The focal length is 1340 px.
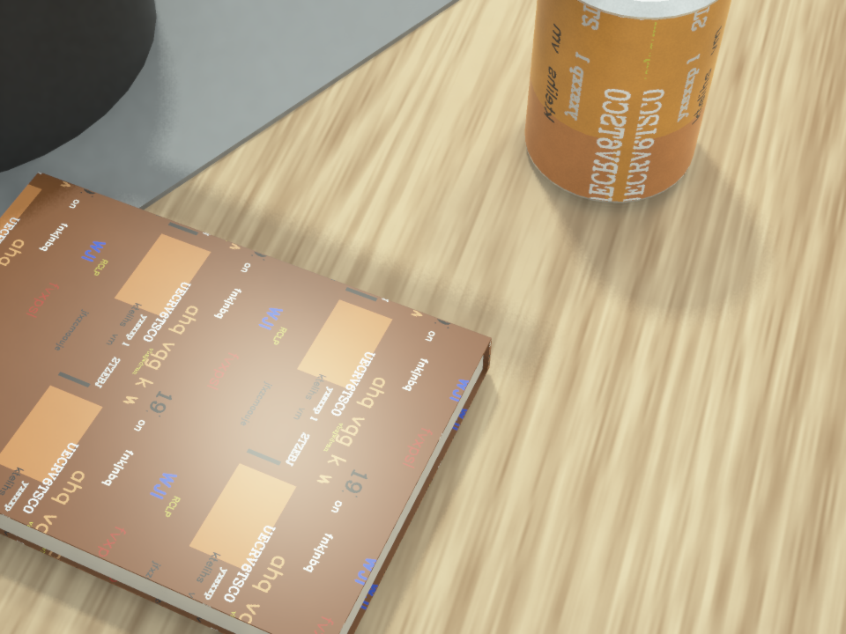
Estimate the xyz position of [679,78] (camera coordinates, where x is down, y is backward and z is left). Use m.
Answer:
(-0.091, -0.511, -0.098)

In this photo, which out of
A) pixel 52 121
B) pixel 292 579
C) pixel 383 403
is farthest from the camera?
pixel 52 121

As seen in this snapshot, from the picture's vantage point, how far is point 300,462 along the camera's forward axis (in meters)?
0.467

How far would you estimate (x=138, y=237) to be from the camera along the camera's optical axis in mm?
526

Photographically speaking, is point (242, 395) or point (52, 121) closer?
point (242, 395)

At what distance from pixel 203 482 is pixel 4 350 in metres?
0.096

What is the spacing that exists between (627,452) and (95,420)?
19.5cm

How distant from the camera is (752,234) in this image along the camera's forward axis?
55.9 cm

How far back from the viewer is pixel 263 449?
0.470 meters

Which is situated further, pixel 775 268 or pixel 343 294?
pixel 775 268

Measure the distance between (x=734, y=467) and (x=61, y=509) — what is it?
24.2cm

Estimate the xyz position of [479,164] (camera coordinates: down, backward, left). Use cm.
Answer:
(-6.7, -58.2, -2.5)

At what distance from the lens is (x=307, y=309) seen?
0.506 m

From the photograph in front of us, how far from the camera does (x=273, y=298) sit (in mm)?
509

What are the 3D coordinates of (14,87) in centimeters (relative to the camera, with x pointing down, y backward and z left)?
(-9.3, -54.4, 16.6)

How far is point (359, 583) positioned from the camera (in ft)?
1.445

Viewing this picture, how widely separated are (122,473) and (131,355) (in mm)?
50

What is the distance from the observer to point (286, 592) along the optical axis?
43.9 cm

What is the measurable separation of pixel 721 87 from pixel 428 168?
143 millimetres

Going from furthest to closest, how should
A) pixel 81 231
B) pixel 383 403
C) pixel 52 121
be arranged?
pixel 52 121 → pixel 81 231 → pixel 383 403

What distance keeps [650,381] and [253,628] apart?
0.180 metres

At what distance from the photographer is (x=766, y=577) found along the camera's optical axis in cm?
46.8
